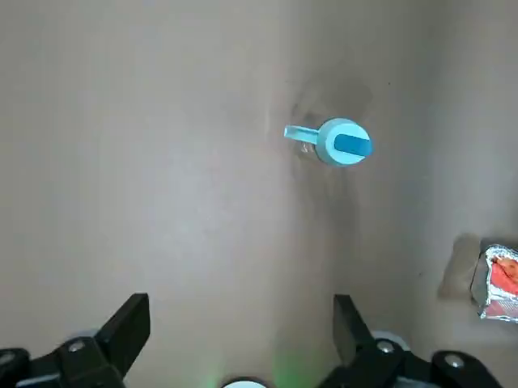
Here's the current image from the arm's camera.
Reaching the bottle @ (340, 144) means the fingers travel 11 centimetres to the right, 9 centimetres up and 26 centimetres forward.
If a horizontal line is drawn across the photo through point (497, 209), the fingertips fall below it.
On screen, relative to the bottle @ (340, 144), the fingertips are lower.
